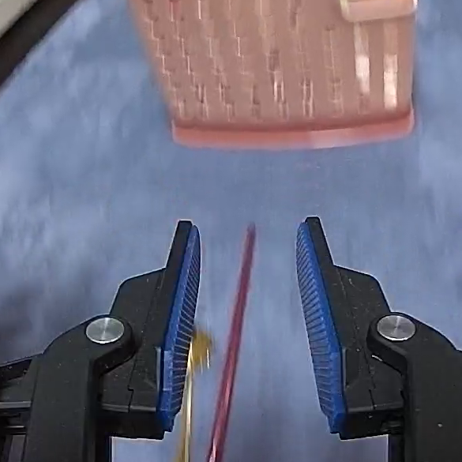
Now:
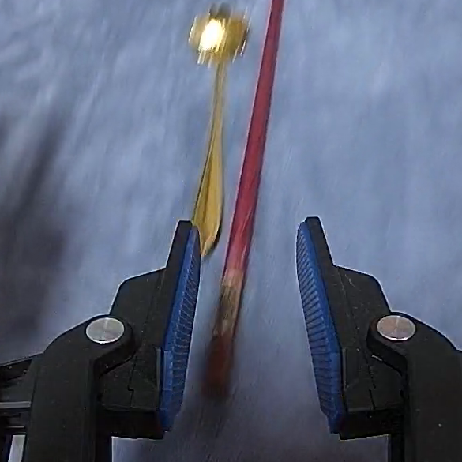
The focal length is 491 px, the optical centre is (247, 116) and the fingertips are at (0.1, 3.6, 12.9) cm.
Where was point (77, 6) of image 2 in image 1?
[62, 280]
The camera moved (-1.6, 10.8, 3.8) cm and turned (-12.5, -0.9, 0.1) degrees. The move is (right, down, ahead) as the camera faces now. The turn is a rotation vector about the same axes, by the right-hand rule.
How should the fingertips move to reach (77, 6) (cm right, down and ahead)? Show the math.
In image 1: (62, 280)
Lens distortion: too large to triangulate
Depth ≈ 28.1 cm
Right of the camera ≈ -10.4 cm
Down from the camera ≈ -6.7 cm
From the fingertips = (right, down, depth) - fingertips = (-10.4, -6.7, 28.1) - (0.1, 3.6, 12.9) = (-10.5, -10.3, 15.2) cm
Is that point where the fingertips would close? no
